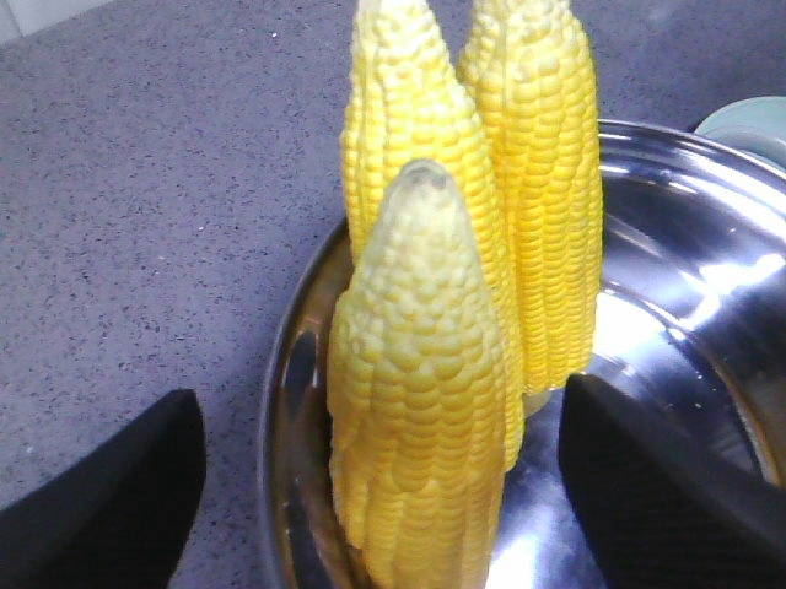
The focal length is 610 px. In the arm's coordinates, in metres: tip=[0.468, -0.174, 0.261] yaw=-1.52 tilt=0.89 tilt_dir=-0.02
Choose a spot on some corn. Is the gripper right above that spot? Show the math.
Corn: pixel (415, 373)
Spot straight below the gripper: (368, 443)
Gap right in the image ≈ 0.007 m
Gap up in the image ≈ 0.010 m
Image right, in the arm's axes = (cos(yaw), sin(yaw)) = (cos(-1.52), sin(-1.52)) = (0.051, -0.999)
Image up, in the arm's axes = (-sin(yaw), cos(yaw)) = (0.999, 0.051)
Move = gap right × image right + gap up × image up = 0.007 × (0.051, -0.999) + 0.010 × (0.999, 0.051) = (0.010, -0.006) m
Goal = tip + move = (0.468, -0.174) + (0.010, -0.006) = (0.478, -0.180) m
Distance to move = √(0.010² + (-0.006)²) = 0.012 m
Lined up (within 0.02 m)? 0.012 < 0.02, so yes
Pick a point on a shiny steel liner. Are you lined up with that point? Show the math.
Shiny steel liner: pixel (692, 342)
Spot straight below the gripper: (368, 443)
Gap right in the image ≈ 0.158 m
Gap up in the image ≈ 0.073 m
Image right, in the arm's axes = (cos(yaw), sin(yaw)) = (cos(-1.52), sin(-1.52)) = (0.051, -0.999)
Image up, in the arm's axes = (-sin(yaw), cos(yaw)) = (0.999, 0.051)
Move = gap right × image right + gap up × image up = 0.158 × (0.051, -0.999) + 0.073 × (0.999, 0.051) = (0.081, -0.154) m
Goal = tip + move = (0.468, -0.174) + (0.081, -0.154) = (0.549, -0.328) m
Distance to move = √(0.081² + (-0.154)²) = 0.174 m
Lined up (within 0.02 m)? 0.174 ≥ 0.02, so no
